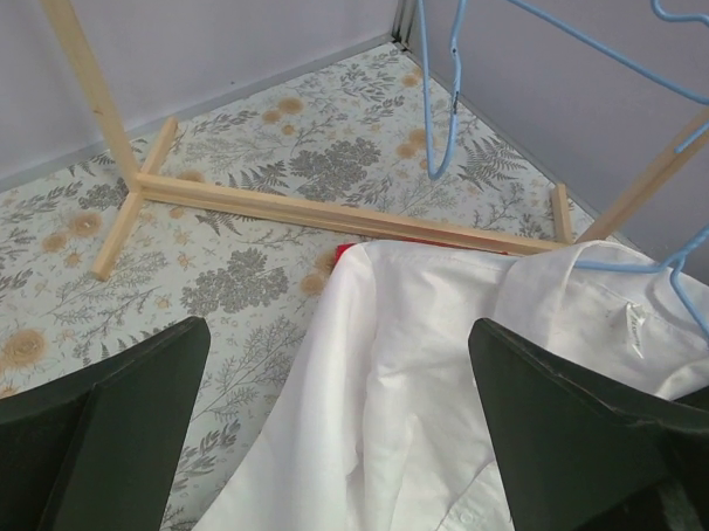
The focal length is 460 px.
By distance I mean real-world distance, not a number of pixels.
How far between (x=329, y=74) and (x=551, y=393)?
796mm

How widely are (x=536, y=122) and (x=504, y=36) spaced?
0.15 metres

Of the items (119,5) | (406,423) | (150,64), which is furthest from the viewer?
(150,64)

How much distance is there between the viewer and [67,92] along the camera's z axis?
1.959 feet

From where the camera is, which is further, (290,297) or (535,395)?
(290,297)

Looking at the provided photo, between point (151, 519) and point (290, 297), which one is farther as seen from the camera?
point (290, 297)

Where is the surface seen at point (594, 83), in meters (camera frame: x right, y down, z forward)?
(0.349, -0.264, 0.661)

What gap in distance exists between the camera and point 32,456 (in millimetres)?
66

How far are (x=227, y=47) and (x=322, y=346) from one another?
55.2 cm

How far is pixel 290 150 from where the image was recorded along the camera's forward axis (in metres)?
0.69

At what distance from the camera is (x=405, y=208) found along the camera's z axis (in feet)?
2.17

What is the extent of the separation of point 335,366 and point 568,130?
0.59m

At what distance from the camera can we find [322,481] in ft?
1.11

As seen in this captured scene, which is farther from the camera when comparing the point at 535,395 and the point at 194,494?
the point at 194,494

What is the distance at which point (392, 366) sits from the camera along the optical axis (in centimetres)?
35.7

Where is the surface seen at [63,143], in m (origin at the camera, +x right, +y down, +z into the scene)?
(-0.418, -0.176, 0.644)

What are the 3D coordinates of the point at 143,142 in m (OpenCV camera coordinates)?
(-0.317, -0.185, 0.676)

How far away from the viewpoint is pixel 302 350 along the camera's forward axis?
1.246 ft

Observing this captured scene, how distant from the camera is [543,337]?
0.30 metres

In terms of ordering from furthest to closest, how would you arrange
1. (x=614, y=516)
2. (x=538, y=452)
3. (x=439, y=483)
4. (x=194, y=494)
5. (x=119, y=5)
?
(x=119, y=5) > (x=194, y=494) > (x=439, y=483) > (x=538, y=452) > (x=614, y=516)

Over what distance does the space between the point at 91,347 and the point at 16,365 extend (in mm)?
77

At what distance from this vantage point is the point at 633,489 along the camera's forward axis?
0.07 meters

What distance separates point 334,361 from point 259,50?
1.936 ft
